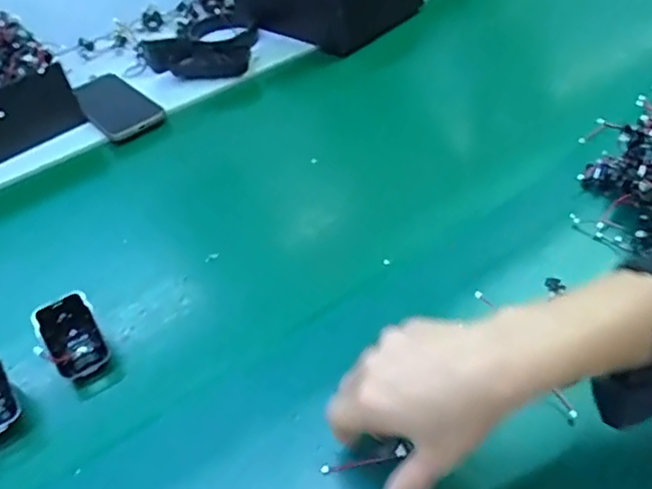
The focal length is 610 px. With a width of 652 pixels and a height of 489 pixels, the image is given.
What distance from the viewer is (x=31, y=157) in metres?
0.75

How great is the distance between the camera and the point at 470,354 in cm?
34.6

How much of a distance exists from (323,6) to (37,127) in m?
0.39

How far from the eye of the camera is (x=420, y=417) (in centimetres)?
34.8

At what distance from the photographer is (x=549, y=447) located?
0.43m

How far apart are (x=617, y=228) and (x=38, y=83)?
0.63 m

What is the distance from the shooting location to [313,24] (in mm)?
844

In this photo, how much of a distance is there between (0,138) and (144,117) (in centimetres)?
16.5

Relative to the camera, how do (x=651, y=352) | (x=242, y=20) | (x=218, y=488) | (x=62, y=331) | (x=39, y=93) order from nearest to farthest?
(x=651, y=352) < (x=218, y=488) < (x=62, y=331) < (x=39, y=93) < (x=242, y=20)

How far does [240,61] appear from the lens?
82.4 cm

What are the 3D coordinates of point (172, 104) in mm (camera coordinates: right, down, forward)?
(-193, -176, 772)

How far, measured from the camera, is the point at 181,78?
2.713 ft

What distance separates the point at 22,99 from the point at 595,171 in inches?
24.28

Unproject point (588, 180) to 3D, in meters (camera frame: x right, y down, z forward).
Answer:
(0.251, -0.061, 0.582)

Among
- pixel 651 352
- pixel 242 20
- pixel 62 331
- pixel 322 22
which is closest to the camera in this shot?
pixel 651 352

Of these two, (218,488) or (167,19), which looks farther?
(167,19)

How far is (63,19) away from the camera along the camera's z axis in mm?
1016

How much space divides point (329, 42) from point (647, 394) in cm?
63.2

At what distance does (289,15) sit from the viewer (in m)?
0.86

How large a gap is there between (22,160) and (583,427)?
2.197 ft

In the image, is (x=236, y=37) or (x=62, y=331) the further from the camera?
(x=236, y=37)

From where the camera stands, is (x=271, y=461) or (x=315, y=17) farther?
(x=315, y=17)

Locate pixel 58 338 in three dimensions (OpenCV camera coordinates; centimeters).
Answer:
(-22.3, 7.8, 51.2)
